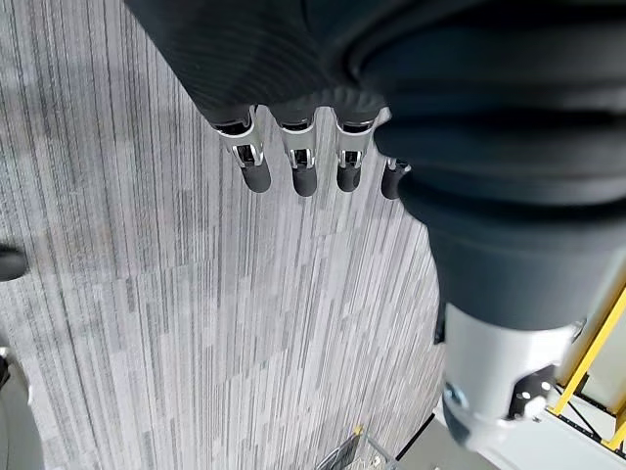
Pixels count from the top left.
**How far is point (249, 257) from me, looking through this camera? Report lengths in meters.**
0.741

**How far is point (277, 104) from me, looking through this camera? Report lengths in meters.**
0.093

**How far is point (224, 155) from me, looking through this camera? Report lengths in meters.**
0.596

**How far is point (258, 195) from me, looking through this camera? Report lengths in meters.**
0.682

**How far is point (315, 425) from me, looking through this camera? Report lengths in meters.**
1.338

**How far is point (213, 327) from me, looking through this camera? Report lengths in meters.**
0.760

